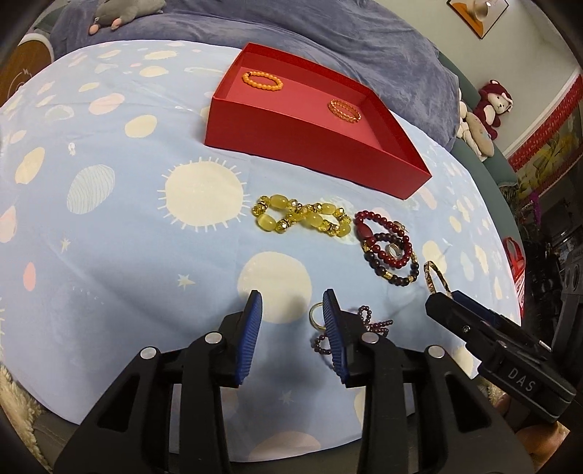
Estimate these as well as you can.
Tell me the distance from the camera to the point at 271,321.
Answer:
~130 mm.
What's the z-distance of the point at 149,151 from the camera?
Answer:
~151 mm.
What's the z-distance of the point at 434,404 from the camera?
Answer:
~43 mm.
Need depth of the point at 338,46 from the camera.
Answer:
~867 mm.
